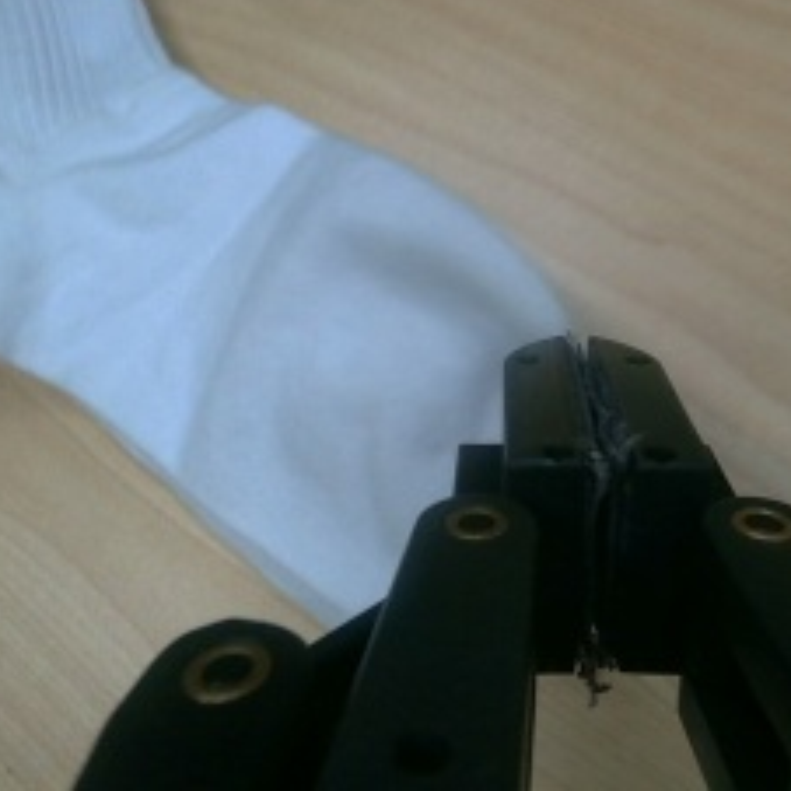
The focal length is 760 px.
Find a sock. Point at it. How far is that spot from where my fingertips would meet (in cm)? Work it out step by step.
Where the fingertips would meet: at (559, 414), depth ≈ 11.2 cm
Sock: at (127, 229), depth ≈ 19.0 cm
Ahead = object depth − fingertip depth = 19.0 − 11.2 = 7.8 cm
Right of the fingertips ≈ -10.2 cm
Down from the fingertips ≈ -4.2 cm
Total distance = √(ahead² + right² + down²) = √(7.8² + (-10.2)² + (-4.2)²) = 13.5 cm
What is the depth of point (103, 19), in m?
0.22
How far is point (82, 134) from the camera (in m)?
0.20
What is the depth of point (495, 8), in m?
0.21
